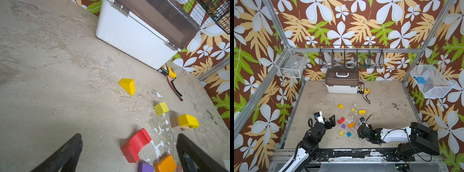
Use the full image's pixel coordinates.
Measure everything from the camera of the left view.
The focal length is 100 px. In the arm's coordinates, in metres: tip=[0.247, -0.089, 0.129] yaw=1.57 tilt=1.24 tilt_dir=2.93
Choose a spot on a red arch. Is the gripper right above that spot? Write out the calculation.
Red arch: pixel (136, 145)
Where the gripper would land: (92, 156)
Offset right in the image ≈ 0.086 m
Offset up in the image ≈ 0.023 m
Image right, in the arm's axes = (cos(yaw), sin(yaw)) = (cos(1.57), sin(1.57)) = (0.001, 1.000)
Image up, in the arm's axes = (-sin(yaw), cos(yaw)) = (-1.000, 0.001)
Move = offset right × image right + offset up × image up = 0.086 × (0.001, 1.000) + 0.023 × (-1.000, 0.001) = (-0.023, 0.086) m
Target = tip + move = (0.247, -0.089) + (-0.023, 0.086) = (0.224, -0.003) m
Distance to move = √((-0.023)² + 0.086²) = 0.089 m
Lined up (within 0.02 m)? 0.089 ≥ 0.02, so no
